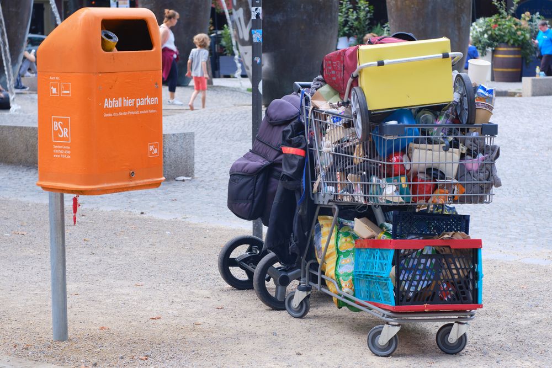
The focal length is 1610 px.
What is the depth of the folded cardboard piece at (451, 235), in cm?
871.9
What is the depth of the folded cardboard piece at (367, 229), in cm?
882.8
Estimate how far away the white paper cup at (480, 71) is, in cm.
923.4
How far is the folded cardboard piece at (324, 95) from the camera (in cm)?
914.8
